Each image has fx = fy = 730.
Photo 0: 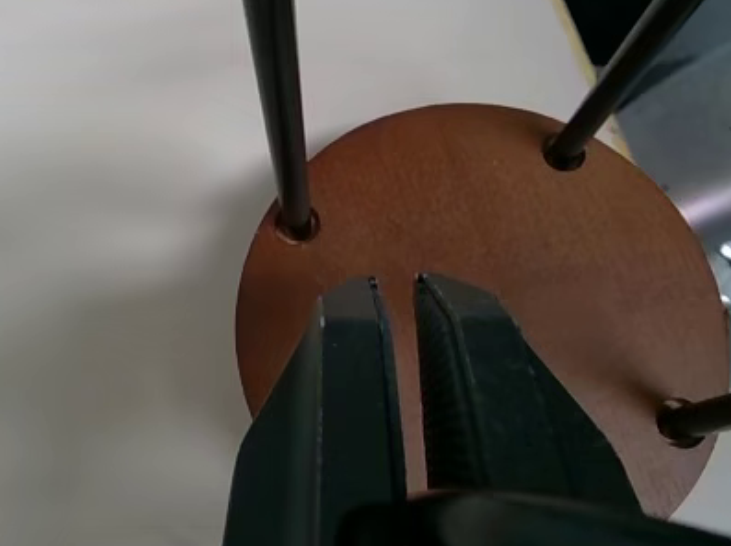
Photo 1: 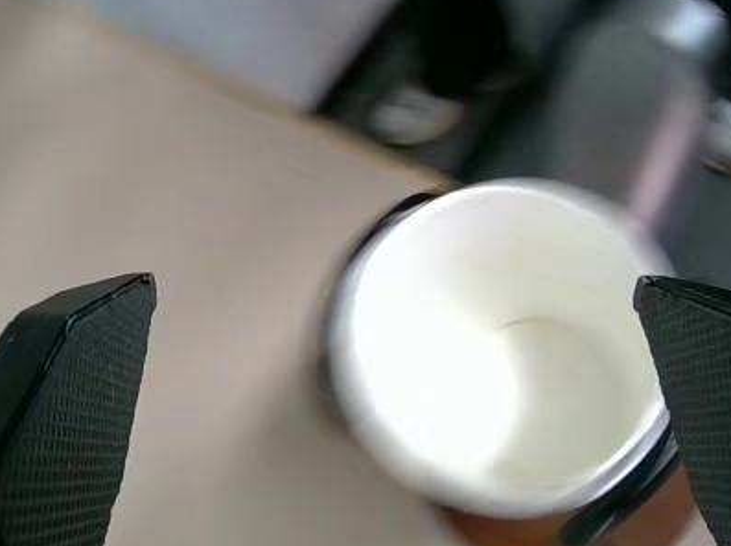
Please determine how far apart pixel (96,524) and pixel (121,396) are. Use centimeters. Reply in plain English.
My estimate is 1.6 cm.
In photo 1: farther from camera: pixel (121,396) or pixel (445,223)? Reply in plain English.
I think pixel (445,223).
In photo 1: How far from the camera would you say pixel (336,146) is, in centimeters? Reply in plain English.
Looks like 33.8 cm.
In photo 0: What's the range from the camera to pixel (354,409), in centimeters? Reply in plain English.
It's about 6.9 cm away.
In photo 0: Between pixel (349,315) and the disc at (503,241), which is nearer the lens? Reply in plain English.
Pixel (349,315), by the look of it.
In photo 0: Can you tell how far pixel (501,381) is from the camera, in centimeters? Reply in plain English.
Approximately 7.2 cm.
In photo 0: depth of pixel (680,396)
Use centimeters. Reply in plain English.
The camera is 14.8 cm from pixel (680,396).
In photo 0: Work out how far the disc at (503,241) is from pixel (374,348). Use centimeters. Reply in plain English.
I'd say 8.6 cm.
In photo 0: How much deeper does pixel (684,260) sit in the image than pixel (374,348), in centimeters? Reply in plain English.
7.9 cm.
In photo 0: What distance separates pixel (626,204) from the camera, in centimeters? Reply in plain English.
Estimated at 16.0 cm.
